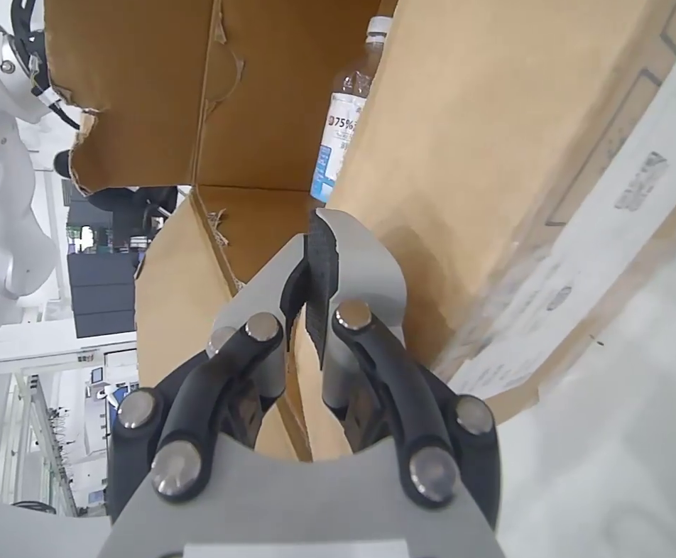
How far from the camera would you say the surface at (x=230, y=319) is? Answer: 9.2 cm
For the surface at (x=238, y=218) and the surface at (x=229, y=255), whose distance to the camera is larger? Answer: the surface at (x=238, y=218)
What is the distance between the camera and the surface at (x=18, y=418)? Answer: 516.4 cm
Estimate depth: the surface at (x=103, y=288). Answer: 439.8 cm
From the surface at (x=103, y=288), how far is the surface at (x=229, y=255)? Answer: 519.9 cm
Camera distance of the surface at (x=660, y=385)? Answer: 17.6 cm
Along the viewing direction, how far away is the surface at (x=35, y=515)? Answer: 39.0 cm
How far do you reckon the surface at (x=18, y=418) is from the surface at (x=238, y=218)? Answer: 742.9 cm
